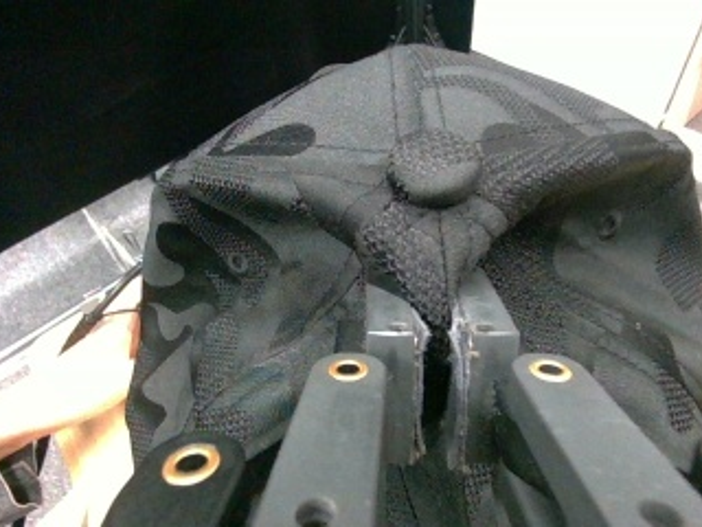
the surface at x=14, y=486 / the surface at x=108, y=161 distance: 118cm
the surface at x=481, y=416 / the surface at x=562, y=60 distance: 152cm
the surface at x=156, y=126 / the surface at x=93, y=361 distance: 118cm
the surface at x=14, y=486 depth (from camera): 40cm
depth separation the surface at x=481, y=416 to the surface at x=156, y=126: 133cm
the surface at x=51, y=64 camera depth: 117cm
